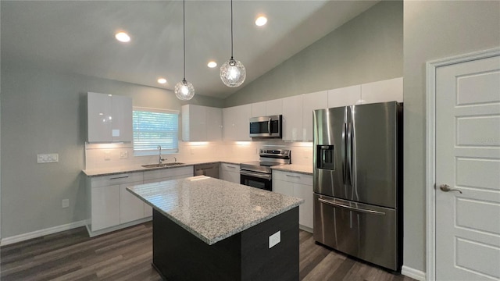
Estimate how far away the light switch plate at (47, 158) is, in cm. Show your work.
Edges: (36, 158), (58, 157)
True size ≈ 32.8 cm
Size in pixels = √((58 − 36)² + (158 − 157)²) = 22 px
Focal length ≈ 200 px
Depth = focal length × true size / size in pixels = 200 × 32.8 / 22 = 298.2 cm
